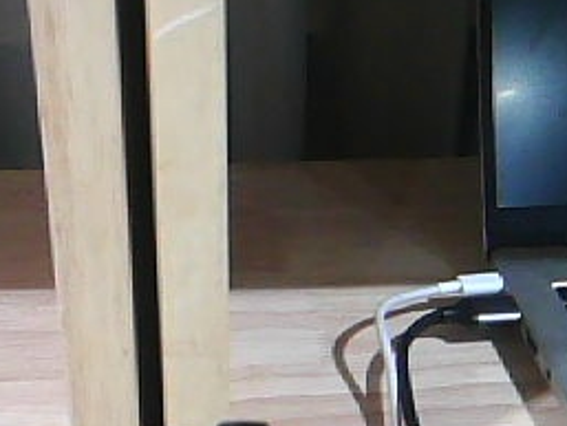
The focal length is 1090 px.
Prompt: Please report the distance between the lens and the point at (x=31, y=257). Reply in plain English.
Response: Estimated at 484 mm.

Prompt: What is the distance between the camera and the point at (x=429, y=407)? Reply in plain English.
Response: Roughly 398 mm from the viewpoint.

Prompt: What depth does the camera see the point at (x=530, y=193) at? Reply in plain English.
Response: The depth is 470 mm.

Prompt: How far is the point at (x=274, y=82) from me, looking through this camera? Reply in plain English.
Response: The depth is 647 mm.

